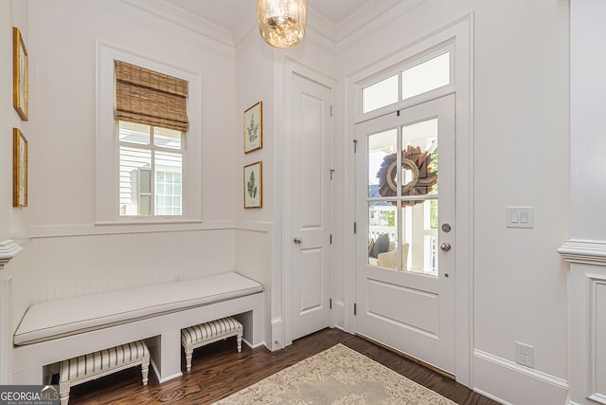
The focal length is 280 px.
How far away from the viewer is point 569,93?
151 cm

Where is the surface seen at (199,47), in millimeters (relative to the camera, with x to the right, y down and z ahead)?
(-1049, -1561, 2822)

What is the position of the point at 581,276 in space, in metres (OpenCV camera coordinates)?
(1.42, 0.38, 1.42)

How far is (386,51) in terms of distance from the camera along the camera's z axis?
2.43m

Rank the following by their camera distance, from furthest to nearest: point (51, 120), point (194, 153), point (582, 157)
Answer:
point (194, 153) → point (51, 120) → point (582, 157)

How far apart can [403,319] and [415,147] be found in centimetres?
142

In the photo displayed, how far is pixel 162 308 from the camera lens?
6.64 feet

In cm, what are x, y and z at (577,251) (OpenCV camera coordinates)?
(139, 25, 141)

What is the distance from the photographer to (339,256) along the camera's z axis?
2877 millimetres

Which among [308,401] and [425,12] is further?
[425,12]

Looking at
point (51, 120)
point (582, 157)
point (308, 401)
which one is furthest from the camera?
point (51, 120)

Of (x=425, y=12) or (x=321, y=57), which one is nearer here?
(x=425, y=12)

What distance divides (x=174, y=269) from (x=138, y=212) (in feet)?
2.05

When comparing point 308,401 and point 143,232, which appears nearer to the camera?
point 308,401

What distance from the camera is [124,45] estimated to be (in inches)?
95.0

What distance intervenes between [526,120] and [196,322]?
2.65 metres

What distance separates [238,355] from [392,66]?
2799 mm

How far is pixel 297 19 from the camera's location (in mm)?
1569

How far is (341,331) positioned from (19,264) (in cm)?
256

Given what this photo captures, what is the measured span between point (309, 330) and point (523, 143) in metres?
2.29

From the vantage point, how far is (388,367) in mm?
2154

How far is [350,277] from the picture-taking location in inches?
109

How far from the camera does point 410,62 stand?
90.1 inches
